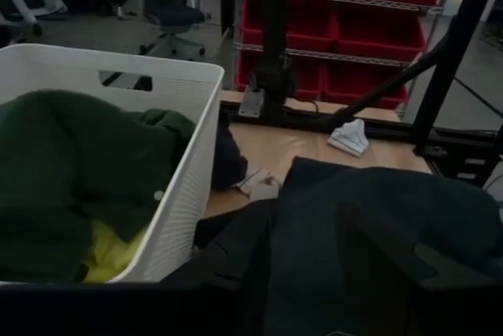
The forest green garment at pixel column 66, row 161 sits 28.2 centimetres from the gripper's fingertips.
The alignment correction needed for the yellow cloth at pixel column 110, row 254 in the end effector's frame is 18.0 centimetres left and 15.1 centimetres down.
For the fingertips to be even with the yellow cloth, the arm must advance 18.1 centimetres.
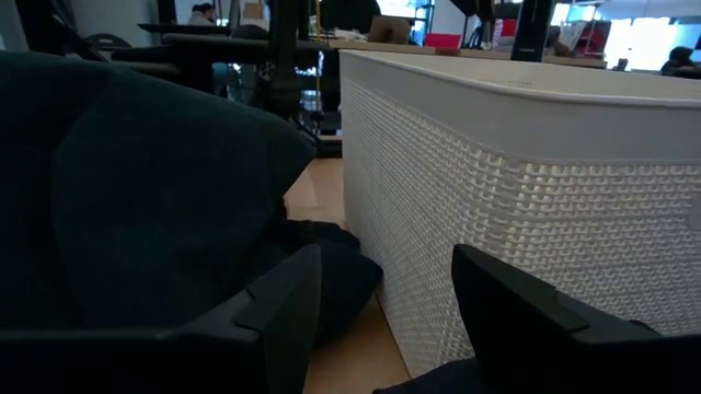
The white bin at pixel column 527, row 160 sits 6.8 centimetres from the gripper's fingertips.
